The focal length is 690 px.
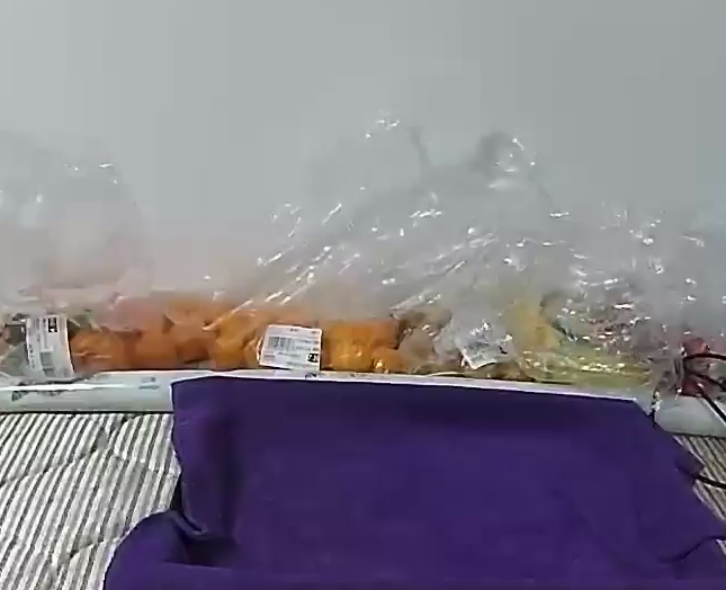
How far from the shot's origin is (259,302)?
614 mm

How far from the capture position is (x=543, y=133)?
636mm

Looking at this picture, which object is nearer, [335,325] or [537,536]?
[537,536]

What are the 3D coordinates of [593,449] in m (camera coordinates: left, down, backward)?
(-0.175, 0.112, -0.495)

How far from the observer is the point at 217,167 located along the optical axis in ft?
2.045

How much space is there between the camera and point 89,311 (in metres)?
0.565

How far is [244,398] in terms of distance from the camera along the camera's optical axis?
50.1 cm

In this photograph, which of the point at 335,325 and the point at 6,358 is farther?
the point at 335,325

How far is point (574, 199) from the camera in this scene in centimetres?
66.1

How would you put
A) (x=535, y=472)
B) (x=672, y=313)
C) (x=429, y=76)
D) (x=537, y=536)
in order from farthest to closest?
(x=429, y=76), (x=672, y=313), (x=535, y=472), (x=537, y=536)

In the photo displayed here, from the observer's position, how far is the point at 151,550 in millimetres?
337

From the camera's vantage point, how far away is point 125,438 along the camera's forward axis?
501mm

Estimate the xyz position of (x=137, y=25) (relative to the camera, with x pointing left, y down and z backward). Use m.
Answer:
(0.196, -0.255, -0.572)

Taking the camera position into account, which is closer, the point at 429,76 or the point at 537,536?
the point at 537,536

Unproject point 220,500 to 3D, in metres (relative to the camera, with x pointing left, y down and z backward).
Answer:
(0.090, 0.125, -0.411)

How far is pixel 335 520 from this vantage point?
16.41 inches

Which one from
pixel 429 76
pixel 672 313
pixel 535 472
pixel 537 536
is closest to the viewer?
pixel 537 536

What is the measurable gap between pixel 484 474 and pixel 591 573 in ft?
0.371

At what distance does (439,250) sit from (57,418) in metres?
0.354

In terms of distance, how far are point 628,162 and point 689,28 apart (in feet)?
0.523

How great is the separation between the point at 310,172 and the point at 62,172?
0.718ft

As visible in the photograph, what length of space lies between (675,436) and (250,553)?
374 millimetres

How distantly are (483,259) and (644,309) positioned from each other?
0.146 m
